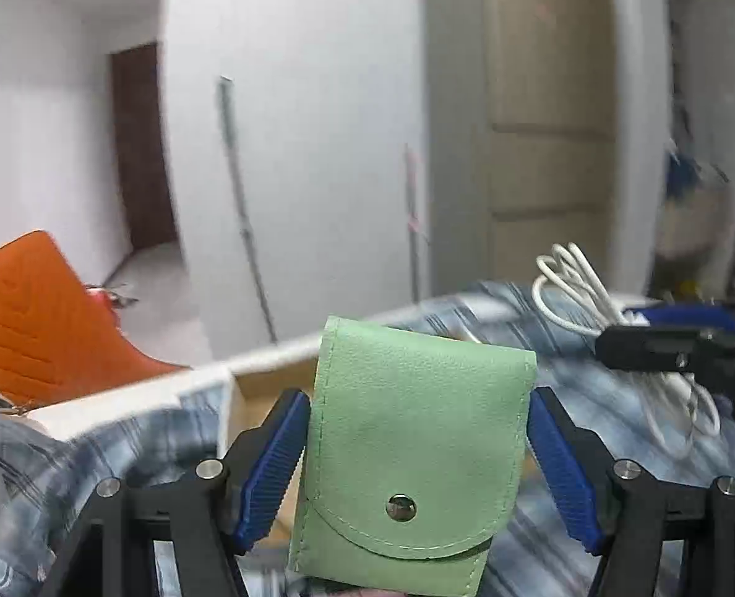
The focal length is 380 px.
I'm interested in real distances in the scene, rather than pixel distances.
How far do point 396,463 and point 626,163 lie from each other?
1.624 meters

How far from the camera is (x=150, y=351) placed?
190.0cm

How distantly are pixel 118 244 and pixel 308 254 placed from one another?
9.524 feet

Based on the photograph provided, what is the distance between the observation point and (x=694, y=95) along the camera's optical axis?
146.3 cm

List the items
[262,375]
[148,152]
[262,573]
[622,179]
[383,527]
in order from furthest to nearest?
[148,152]
[622,179]
[262,375]
[262,573]
[383,527]

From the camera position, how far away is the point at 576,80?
882mm

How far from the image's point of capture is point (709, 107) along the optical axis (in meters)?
1.394

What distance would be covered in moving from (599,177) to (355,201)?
0.887 meters

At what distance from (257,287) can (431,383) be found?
4.506 feet

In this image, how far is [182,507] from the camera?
68mm

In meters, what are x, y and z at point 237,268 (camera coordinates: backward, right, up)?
(-1.362, -0.489, 0.110)

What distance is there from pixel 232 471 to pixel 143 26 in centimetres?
442.2

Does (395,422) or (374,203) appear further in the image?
(374,203)

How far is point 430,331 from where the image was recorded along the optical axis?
0.474 meters

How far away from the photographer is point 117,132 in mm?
3018

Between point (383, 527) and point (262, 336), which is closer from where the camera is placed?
point (383, 527)

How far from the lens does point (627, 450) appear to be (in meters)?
0.258

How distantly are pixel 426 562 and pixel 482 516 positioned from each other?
26 millimetres

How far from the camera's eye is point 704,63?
1.284 m

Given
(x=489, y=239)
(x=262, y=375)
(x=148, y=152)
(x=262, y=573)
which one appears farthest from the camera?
(x=148, y=152)

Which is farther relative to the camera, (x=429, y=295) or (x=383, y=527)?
(x=429, y=295)

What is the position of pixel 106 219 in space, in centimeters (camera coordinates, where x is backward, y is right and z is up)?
(-293.1, -250.3, 71.4)

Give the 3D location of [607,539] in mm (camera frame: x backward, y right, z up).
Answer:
(-56, 48, -51)
